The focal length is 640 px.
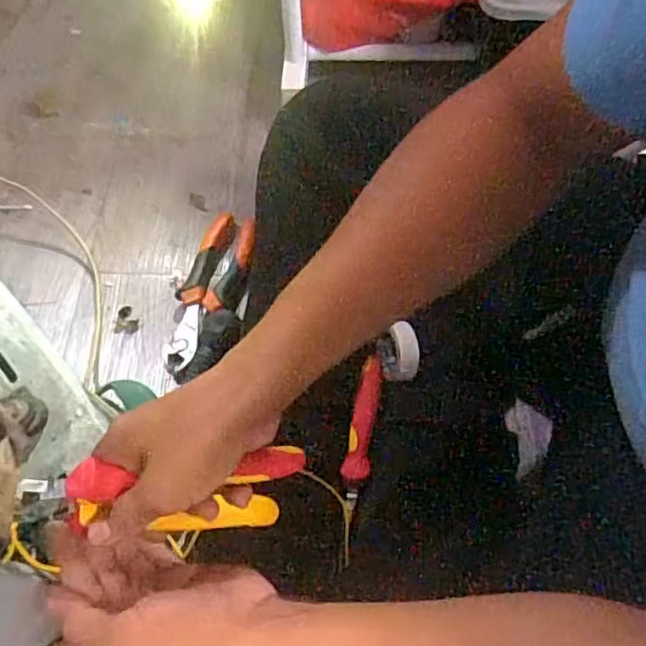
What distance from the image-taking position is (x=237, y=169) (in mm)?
728

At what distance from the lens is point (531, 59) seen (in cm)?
35.6

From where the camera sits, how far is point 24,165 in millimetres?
746

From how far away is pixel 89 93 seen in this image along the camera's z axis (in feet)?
2.633

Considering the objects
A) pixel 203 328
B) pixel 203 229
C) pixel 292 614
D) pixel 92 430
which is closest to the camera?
pixel 292 614

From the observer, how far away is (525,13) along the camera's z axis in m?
0.602

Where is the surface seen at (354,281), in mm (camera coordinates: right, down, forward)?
(19, -24, 376)

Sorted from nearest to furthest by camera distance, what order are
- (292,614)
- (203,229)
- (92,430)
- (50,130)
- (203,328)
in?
(292,614) → (92,430) → (203,328) → (203,229) → (50,130)

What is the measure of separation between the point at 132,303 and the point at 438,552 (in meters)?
0.380

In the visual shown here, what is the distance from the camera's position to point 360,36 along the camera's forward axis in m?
0.729

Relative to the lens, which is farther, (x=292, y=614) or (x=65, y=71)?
(x=65, y=71)

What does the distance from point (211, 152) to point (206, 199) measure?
0.063m

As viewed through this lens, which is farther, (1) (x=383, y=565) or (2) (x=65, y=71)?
(2) (x=65, y=71)

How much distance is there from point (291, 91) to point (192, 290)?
0.881 feet

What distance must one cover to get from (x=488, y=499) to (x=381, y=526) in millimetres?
88

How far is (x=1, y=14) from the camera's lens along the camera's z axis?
0.895 m

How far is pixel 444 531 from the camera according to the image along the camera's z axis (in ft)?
1.657

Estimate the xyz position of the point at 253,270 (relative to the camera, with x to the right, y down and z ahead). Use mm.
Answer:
(-70, -52, 641)

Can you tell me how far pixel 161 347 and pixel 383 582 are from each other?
0.298 m

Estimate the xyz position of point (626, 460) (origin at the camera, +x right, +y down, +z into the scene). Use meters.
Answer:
(0.216, 0.098, 0.459)

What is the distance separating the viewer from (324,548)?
514 millimetres

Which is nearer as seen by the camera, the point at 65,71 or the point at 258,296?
the point at 258,296

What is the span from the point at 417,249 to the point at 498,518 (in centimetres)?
23.2
